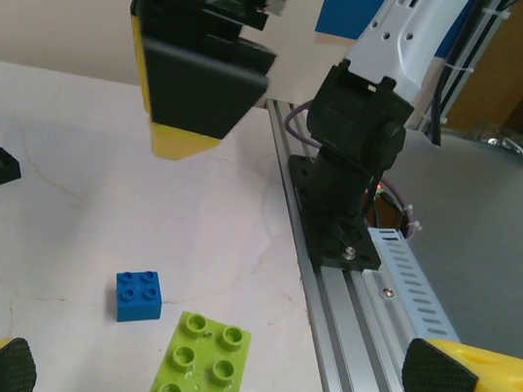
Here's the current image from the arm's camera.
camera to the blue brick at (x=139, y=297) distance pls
27.5 cm
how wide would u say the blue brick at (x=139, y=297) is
3.1 cm
